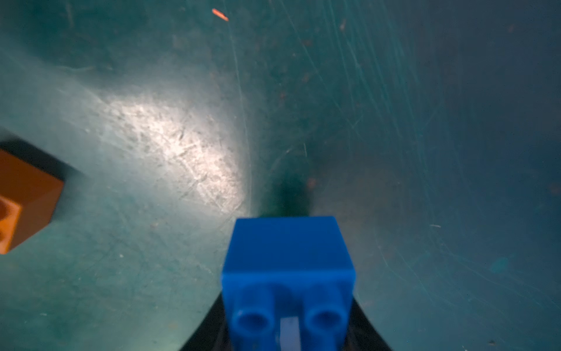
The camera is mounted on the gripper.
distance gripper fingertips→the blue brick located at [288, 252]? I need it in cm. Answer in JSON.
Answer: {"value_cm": 3.9}
